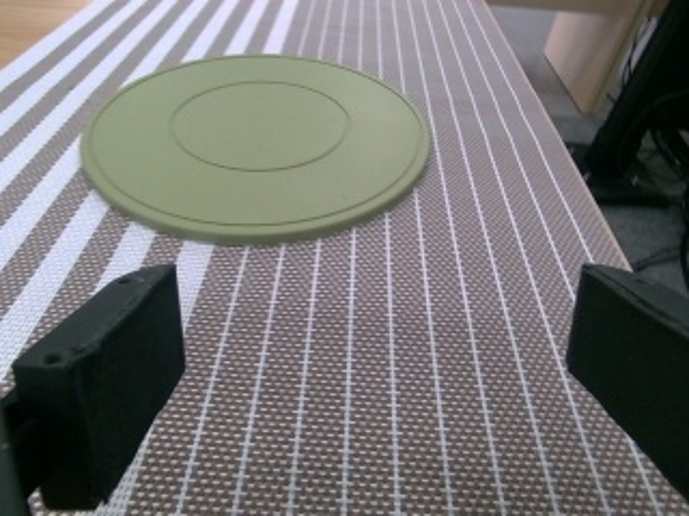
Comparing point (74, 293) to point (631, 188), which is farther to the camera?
point (631, 188)

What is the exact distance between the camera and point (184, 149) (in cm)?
20.5

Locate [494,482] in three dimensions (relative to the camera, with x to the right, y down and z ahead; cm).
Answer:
(3.8, 5.7, 11.8)

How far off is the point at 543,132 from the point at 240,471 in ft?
0.71

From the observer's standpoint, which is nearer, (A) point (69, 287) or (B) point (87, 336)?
(B) point (87, 336)

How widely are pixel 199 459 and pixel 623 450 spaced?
0.366ft

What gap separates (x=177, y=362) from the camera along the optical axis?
94 mm

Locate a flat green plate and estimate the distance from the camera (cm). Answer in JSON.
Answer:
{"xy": [252, 147], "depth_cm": 20.9}

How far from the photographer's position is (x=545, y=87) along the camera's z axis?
1841 millimetres

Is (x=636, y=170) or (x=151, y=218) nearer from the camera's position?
(x=151, y=218)

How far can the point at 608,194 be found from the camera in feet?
4.28

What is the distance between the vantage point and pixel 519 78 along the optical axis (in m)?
0.29

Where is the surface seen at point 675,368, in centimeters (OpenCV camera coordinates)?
(5.0, 1.7, 7.1)

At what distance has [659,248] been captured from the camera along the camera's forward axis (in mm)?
1199

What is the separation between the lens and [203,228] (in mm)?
170

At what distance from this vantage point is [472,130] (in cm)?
24.2

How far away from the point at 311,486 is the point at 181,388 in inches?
1.77

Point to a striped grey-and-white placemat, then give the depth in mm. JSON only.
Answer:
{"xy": [399, 355], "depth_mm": 142}

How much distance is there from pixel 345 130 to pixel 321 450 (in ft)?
0.50
